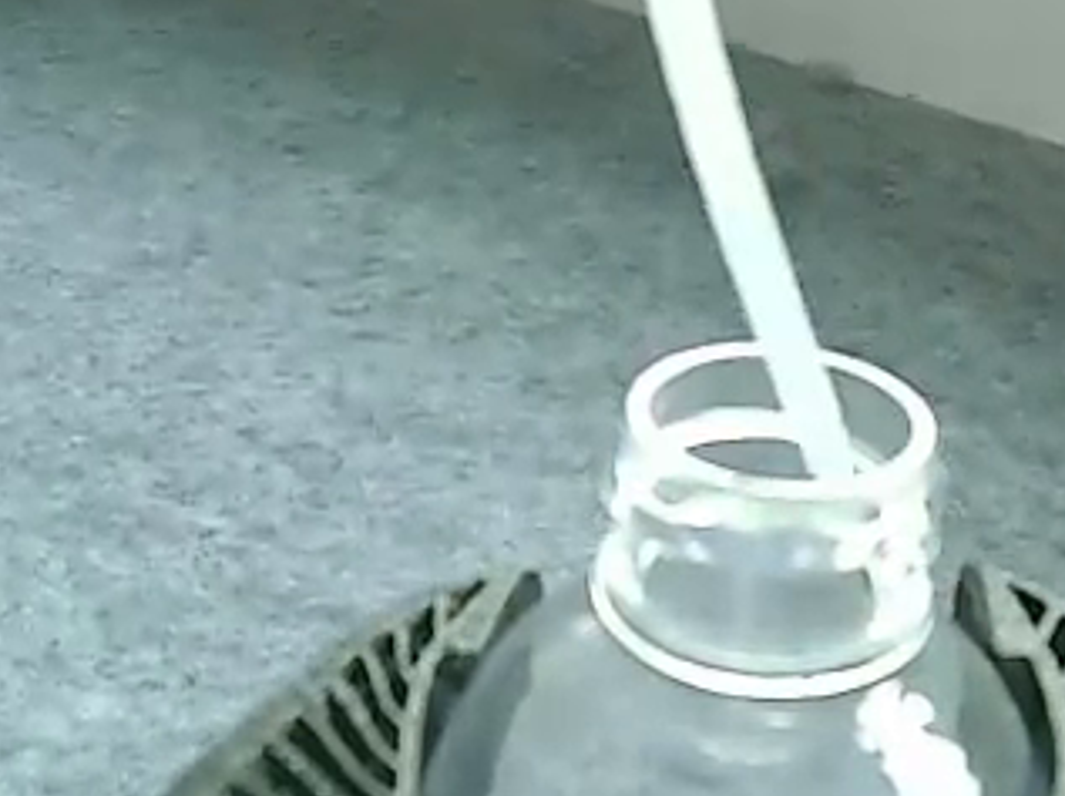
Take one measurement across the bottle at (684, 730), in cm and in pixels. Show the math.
True size ~ 4.0 cm
Opposite edges: (445, 730), (1023, 730)
Apparent size = 1023 - 445 = 578 px
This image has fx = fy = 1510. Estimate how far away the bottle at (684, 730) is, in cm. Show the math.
Depth = focal length * true size / apparent size = 1510 * 4.0 / 578 = 10.4 cm
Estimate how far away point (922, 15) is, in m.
0.504
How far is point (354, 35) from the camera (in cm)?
53.1
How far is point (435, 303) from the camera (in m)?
0.391
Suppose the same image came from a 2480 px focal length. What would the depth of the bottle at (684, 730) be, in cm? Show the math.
Depth = focal length * true size / apparent size = 2480 * 4.0 / 578 = 17.2 cm
